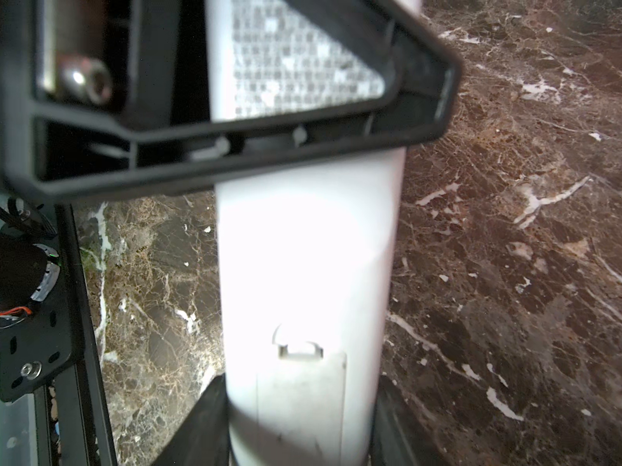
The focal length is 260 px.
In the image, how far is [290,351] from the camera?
6.6 cm

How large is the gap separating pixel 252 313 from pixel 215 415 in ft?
0.107

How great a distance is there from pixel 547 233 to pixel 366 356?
21.5 cm

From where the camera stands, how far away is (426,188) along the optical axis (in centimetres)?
23.8

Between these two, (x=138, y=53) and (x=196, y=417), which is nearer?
(x=138, y=53)

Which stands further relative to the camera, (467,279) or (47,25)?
(467,279)

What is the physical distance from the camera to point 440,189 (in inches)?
9.25

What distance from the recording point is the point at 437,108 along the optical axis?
55mm

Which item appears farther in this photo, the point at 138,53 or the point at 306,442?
the point at 306,442

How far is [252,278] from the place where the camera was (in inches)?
2.45

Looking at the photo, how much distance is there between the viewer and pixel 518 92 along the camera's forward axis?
0.871 feet

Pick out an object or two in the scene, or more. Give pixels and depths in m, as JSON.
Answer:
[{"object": "remote control", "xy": [307, 259], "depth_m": 0.061}]

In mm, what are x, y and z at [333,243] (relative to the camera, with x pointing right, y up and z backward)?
(5, -3, -61)

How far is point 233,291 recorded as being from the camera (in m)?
0.064

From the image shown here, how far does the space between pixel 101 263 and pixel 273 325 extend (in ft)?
0.931

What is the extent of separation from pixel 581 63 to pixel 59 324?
539 mm

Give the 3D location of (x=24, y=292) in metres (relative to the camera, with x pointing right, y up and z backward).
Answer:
(-0.264, -0.051, -0.226)

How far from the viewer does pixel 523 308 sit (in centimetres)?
18.7
